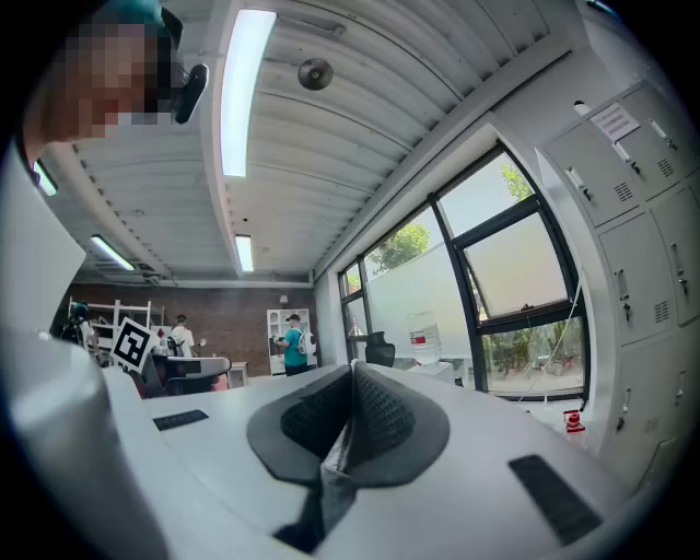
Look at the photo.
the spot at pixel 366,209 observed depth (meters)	2.5
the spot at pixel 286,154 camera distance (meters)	1.5
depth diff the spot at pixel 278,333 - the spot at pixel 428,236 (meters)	2.2
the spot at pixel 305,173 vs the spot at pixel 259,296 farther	spot at pixel 259,296
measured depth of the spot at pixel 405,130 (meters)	1.4
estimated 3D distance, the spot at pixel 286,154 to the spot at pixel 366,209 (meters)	1.4
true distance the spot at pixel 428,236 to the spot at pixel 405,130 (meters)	1.3
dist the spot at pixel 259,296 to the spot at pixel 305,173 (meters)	3.7
